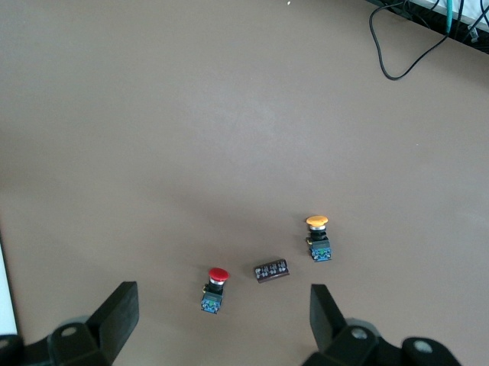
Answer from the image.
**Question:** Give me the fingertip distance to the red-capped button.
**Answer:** 0.409 m from the fingertips.

